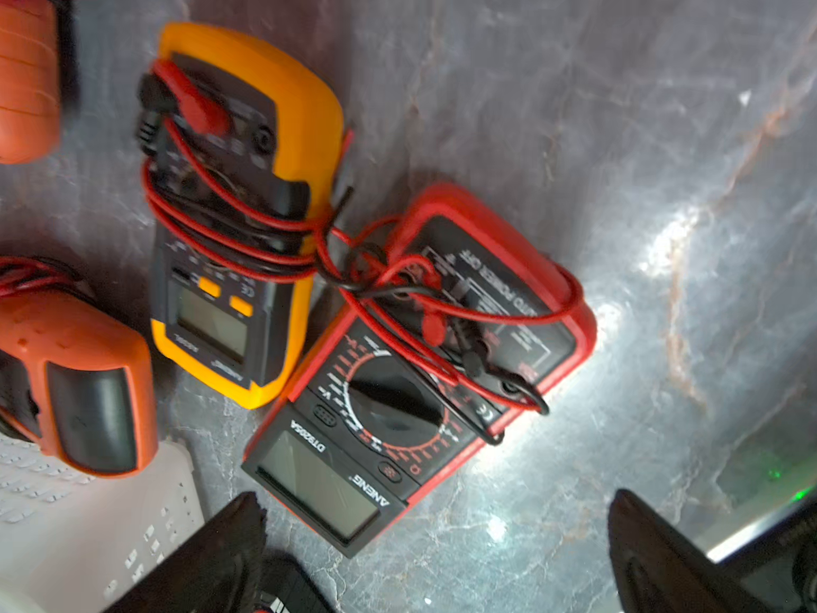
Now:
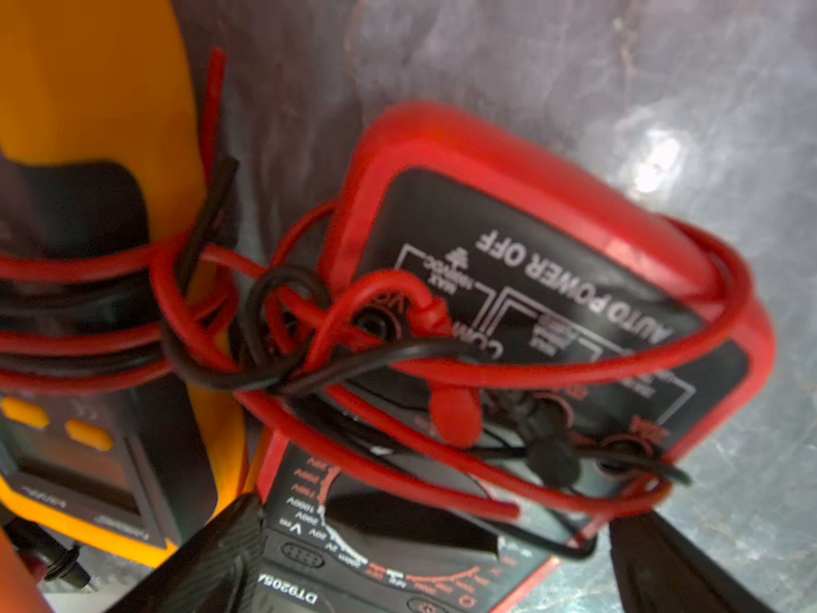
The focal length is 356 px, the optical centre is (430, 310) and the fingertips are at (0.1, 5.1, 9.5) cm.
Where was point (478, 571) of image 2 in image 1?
[425, 447]
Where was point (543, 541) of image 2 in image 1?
[469, 420]
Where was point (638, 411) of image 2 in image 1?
[523, 359]
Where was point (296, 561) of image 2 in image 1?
[319, 419]
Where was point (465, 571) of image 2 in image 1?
[418, 446]
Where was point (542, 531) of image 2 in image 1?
[469, 416]
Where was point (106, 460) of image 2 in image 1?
[239, 324]
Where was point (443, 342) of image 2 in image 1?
[435, 291]
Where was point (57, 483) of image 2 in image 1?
[197, 336]
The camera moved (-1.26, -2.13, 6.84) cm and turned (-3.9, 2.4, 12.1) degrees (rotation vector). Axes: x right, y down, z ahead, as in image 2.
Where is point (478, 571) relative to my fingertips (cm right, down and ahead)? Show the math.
Match in image 1: (425, 447)
Lens distortion: small
With the camera's turn undone = (425, 447) rotated by (3.9, -2.4, -12.1) degrees = (436, 420)
Parallax in y = 420 − 571 = -151 px
Pixels from centre = 420 − 310 = 110 px
Depth = (focal length × move down − pixels from centre × move ahead) ÷ parallax = (356 × (-2.13) − 110 × 6.84) ÷ (-151) = (-758.28 − 752.4) ÷ (-151) = -1510.68 ÷ (-151) = 10.0 cm
Right of the camera ≈ 1.4 cm
Down from the camera ≈ 6.8 cm
From the fingertips = (right, down, depth) − fingertips = (1.4, 6.8, 10.0) − (0.1, 5.1, 9.5) = (1.3, 1.7, 0.5) cm
Between the fingers? no
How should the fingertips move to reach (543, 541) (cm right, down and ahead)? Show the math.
Match in image 1: (469, 420)
Lens distortion: small
With the camera's turn undone = (469, 420) rotated by (3.9, -2.4, -12.1) degrees = (473, 385)
Parallax in y = 385 − 541 = -156 px
Pixels from centre = 385 − 310 = 75 px
Depth = (focal length × move down − pixels from centre × move ahead) ÷ parallax = (356 × (-2.13) − 75 × 6.84) ÷ (-156) = (-758.28 − 513) ÷ (-156) = -1271.28 ÷ (-156) = 8.1 cm
Right of the camera ≈ 2.6 cm
Down from the camera ≈ 4.9 cm
From the fingertips = (right, down, depth) − fingertips = (2.6, 4.9, 8.1) − (0.1, 5.1, 9.5) = (2.5, -0.2, -1.4) cm
Between the fingers? maybe
